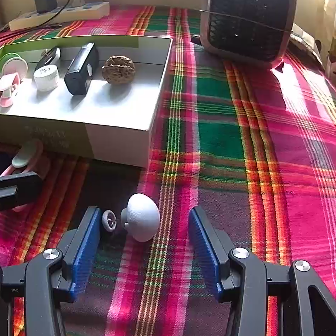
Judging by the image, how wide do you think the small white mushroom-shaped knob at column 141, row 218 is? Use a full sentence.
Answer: The physical width of the small white mushroom-shaped knob at column 141, row 218 comes out to 0.020 meters.
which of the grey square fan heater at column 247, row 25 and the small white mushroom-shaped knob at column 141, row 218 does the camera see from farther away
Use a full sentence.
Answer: When the grey square fan heater at column 247, row 25 and the small white mushroom-shaped knob at column 141, row 218 are compared by camera distance, the farther is the grey square fan heater.
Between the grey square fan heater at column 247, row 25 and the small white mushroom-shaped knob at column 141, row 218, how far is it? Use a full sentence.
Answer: Measured point to point, the small white mushroom-shaped knob at column 141, row 218 and the grey square fan heater at column 247, row 25 are 0.240 meters apart.
